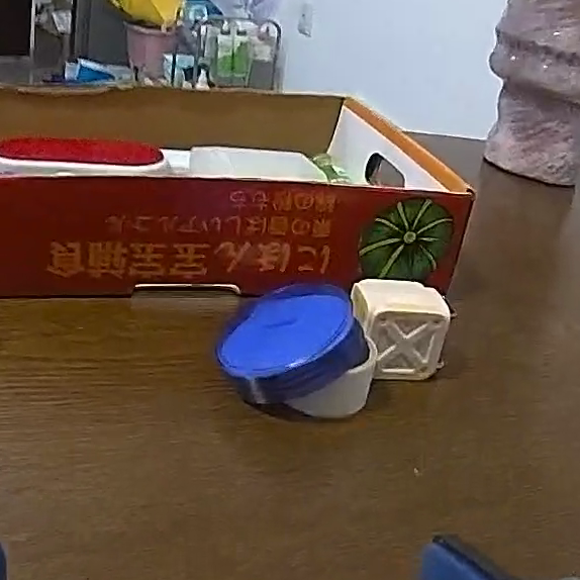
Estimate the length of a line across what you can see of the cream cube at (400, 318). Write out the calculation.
Real span: about 4.8 cm
Edge pixels: (400, 281), (400, 379)
Span in pixels = 379 - 281 = 98 px
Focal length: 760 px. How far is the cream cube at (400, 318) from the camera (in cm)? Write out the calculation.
Depth = focal length * real span / span in pixels = 760 * 4.8 / 98 = 37.2 cm
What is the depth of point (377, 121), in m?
0.540
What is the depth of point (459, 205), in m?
0.414
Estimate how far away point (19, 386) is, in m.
0.332
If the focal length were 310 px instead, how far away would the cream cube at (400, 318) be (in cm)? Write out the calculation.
Depth = focal length * real span / span in pixels = 310 * 4.8 / 98 = 15.2 cm
